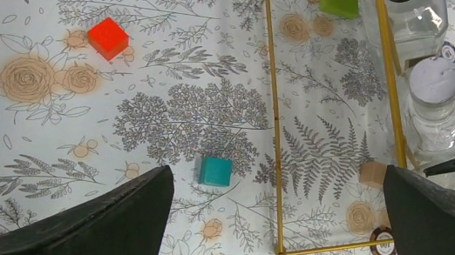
If a robot misplaced the red cube at <106, 36> onto the teal cube at <213, 166>'s location, which direction in the image fixes it, right or left?
Answer:
left
Counting pixel columns from the left edge, does the teal cube at <213, 166> sit in a higher-numbered column than the green cube at <340, 3>?
Answer:
no
To get farther from the red cube at <106, 36>, which way should the gripper slide sideways in the camera's view, right or left?
Answer:
right
Which half of the photo should I crop off to remove the green cube at <340, 3>, left or right?
Answer:
right
